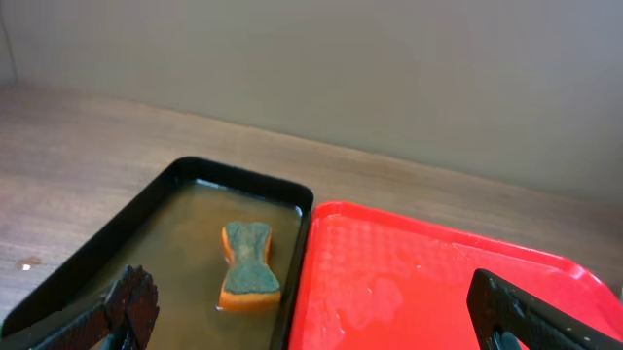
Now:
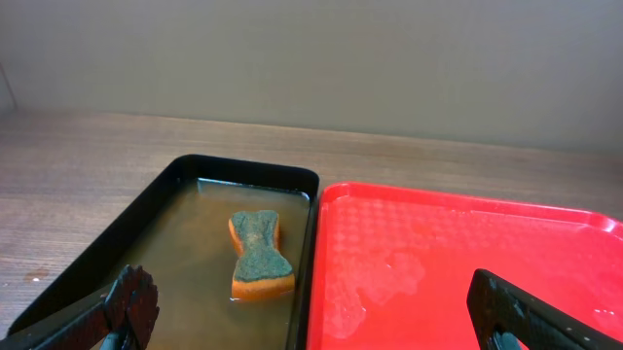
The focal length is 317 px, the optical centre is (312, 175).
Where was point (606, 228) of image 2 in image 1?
[575, 275]
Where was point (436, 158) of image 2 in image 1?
[426, 185]
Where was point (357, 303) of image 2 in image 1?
[337, 325]
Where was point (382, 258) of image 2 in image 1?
[364, 281]
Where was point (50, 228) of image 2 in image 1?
[44, 215]
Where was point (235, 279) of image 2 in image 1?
[224, 290]
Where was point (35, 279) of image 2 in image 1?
[26, 267]
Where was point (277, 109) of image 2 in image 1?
[280, 117]
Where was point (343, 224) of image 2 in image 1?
[331, 243]
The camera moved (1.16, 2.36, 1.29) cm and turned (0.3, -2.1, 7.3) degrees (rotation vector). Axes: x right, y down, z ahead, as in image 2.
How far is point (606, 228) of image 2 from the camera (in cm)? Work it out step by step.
Same point in image 1: (575, 275)
Lens distortion: small
Without the rotation = (575, 275) rotated by (-0.3, 2.1, -7.3) degrees = (607, 244)
Shift in y = 244 − 228 = 16 px
Pixels from centre = 244 − 175 = 69 px
Depth = (focal length × move down − pixels from centre × move ahead) / shift = (317 × 2.36 − 69 × 1.29) / 16 = (748.12 − 89.01) / 16 = 659.11 / 16 = 41.2 cm
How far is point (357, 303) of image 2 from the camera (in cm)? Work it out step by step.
Same point in image 1: (337, 325)
Lens distortion: small
Without the rotation = (337, 325) rotated by (-0.3, 2.1, -7.3) degrees = (368, 323)
Shift in y = 323 − 303 = 20 px
Pixels from centre = 323 − 175 = 148 px
Depth = (focal length × move down − pixels from centre × move ahead) / shift = (317 × 2.36 − 148 × 1.29) / 20 = (748.12 − 190.92) / 20 = 557.2 / 20 = 27.9 cm
